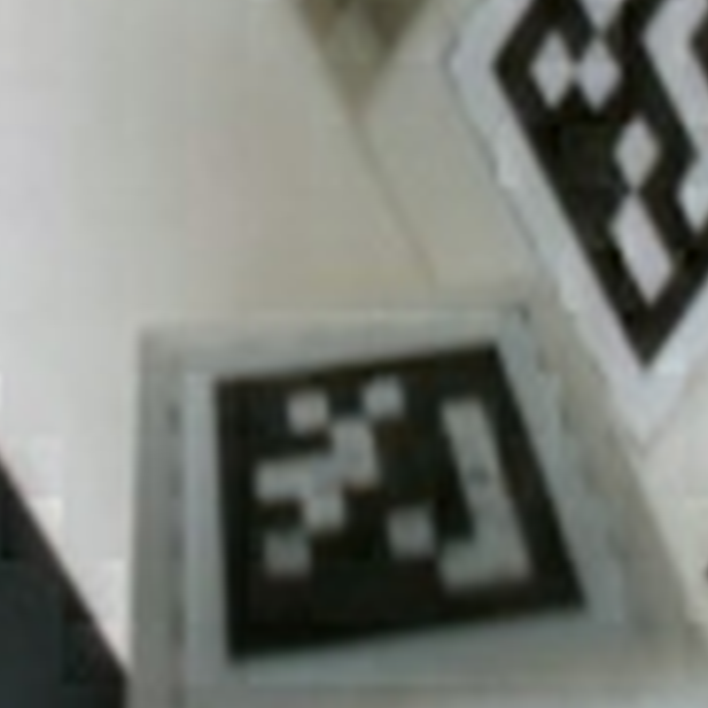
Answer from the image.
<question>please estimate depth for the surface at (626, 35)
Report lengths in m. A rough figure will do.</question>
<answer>0.10</answer>
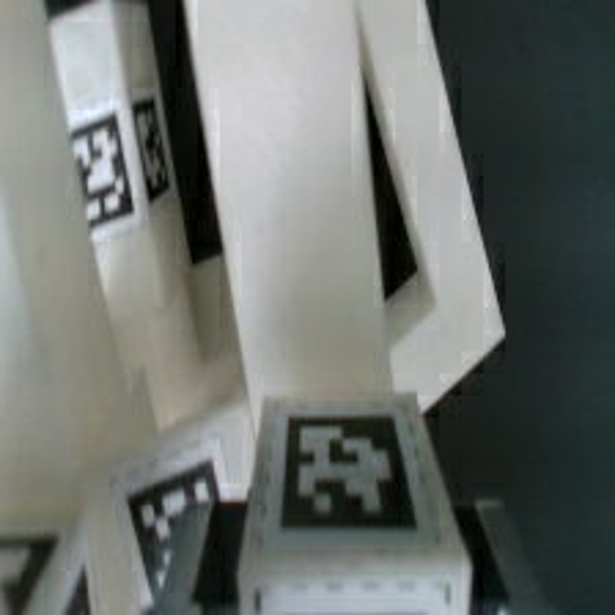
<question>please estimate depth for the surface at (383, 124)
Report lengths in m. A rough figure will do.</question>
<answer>0.15</answer>
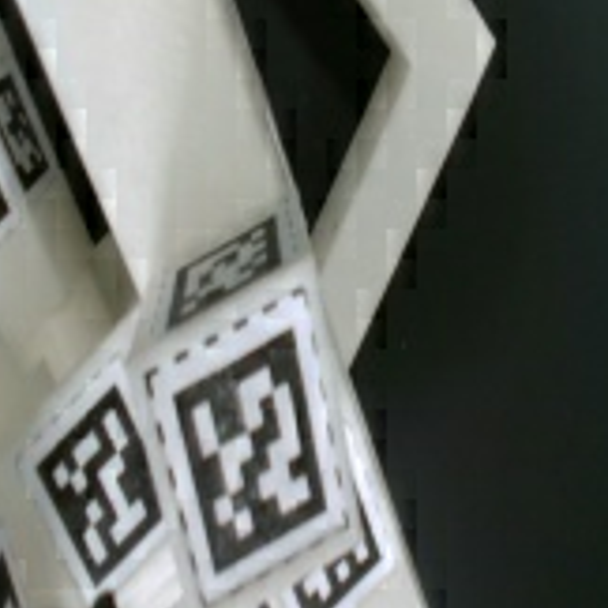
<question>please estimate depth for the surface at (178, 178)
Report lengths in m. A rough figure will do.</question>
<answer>0.12</answer>
